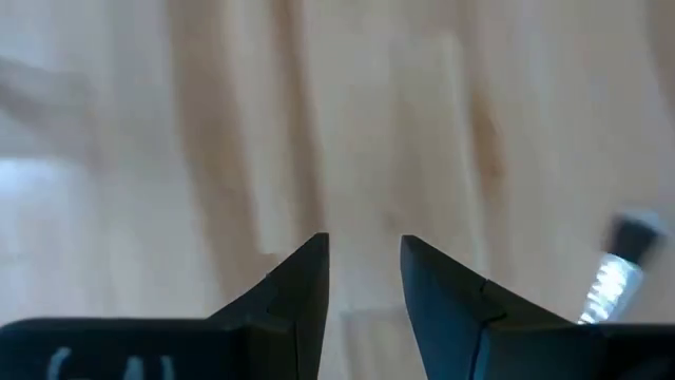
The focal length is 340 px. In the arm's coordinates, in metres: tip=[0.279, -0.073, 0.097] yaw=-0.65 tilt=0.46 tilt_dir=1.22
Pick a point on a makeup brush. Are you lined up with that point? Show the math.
Makeup brush: at (618, 268)
Spot straight below the gripper: (381, 240)
Gap right in the image ≈ 0.126 m
Gap up in the image ≈ -0.014 m
Image right, in the arm's axes = (cos(yaw), sin(yaw)) = (cos(-0.65), sin(-0.65)) = (0.796, -0.605)
Image up, in the arm's axes = (-sin(yaw), cos(yaw)) = (0.605, 0.796)
Move = gap right * image right + gap up * image up = 0.126 * (0.796, -0.605) + (-0.014) * (0.605, 0.796) = (0.092, -0.087) m
Goal = tip + move = (0.279, -0.073) + (0.092, -0.087) = (0.371, -0.160) m
Distance to move = sqrt(0.092^2 + (-0.087)^2) = 0.127 m
Lined up (within 0.02 m)? 0.127 >= 0.02, so no
